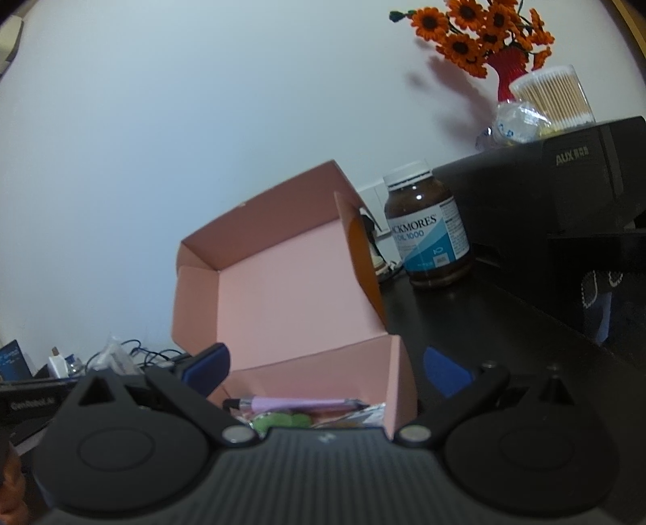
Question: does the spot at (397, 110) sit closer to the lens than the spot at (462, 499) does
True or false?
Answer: false

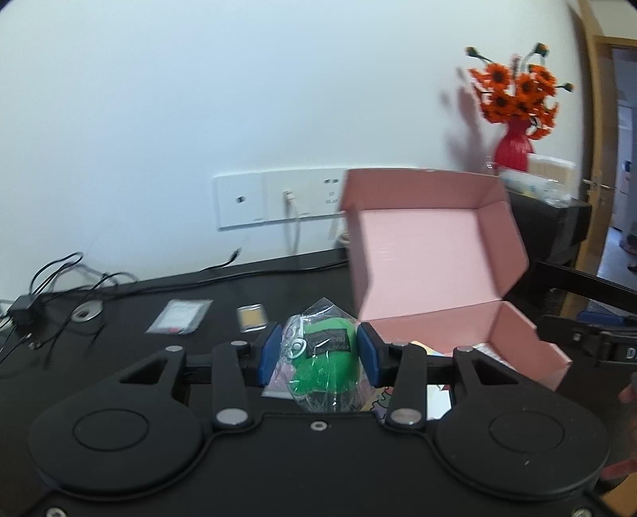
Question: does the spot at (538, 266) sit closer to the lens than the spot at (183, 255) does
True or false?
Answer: true

